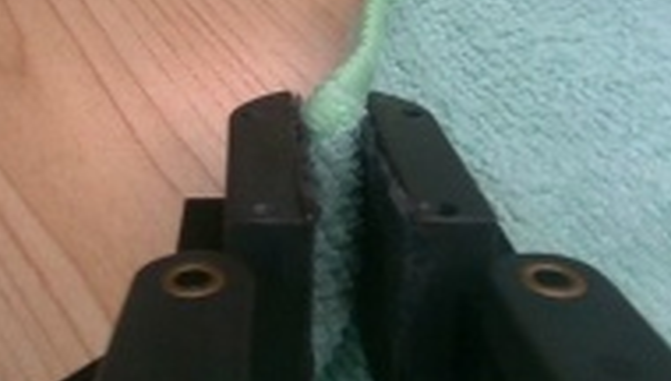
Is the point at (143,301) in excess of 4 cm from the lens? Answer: Yes.
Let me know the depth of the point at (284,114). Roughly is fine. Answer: ~9 cm.
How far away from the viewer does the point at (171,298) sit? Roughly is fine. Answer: ~7 cm.
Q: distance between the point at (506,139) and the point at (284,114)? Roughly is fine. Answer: ~3 cm.
